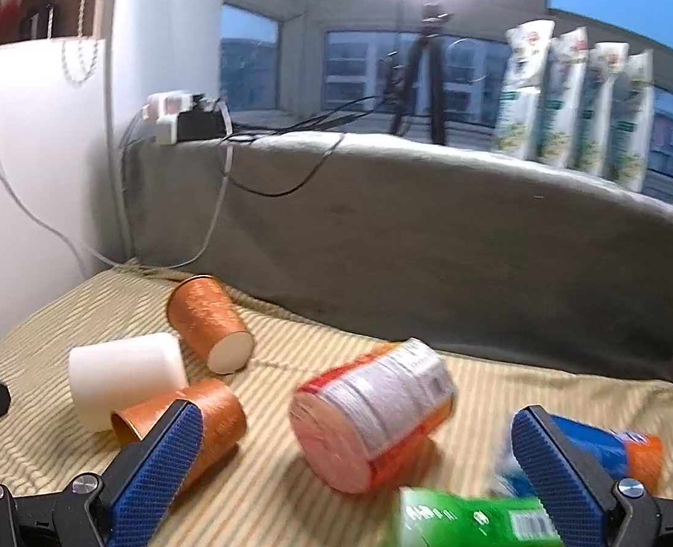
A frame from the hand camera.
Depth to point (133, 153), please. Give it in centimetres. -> around 51.0 cm
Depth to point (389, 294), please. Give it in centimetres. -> around 43.8 cm
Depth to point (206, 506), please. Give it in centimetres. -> around 21.2 cm
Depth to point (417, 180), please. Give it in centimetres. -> around 38.3 cm
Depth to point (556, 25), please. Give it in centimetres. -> around 80.6 cm
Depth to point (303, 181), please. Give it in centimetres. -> around 42.4 cm
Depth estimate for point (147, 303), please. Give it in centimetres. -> around 44.8 cm
